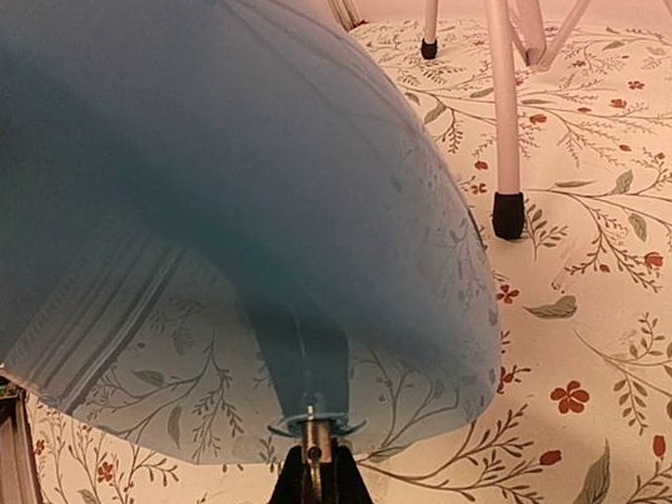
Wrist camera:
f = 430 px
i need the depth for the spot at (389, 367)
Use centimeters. 7.9
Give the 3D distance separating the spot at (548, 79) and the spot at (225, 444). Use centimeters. 39.9
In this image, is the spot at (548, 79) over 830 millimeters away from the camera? No.
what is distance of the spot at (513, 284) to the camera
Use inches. 8.6
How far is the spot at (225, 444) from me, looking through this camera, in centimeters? 9.3
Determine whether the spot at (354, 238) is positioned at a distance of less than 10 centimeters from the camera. Yes.
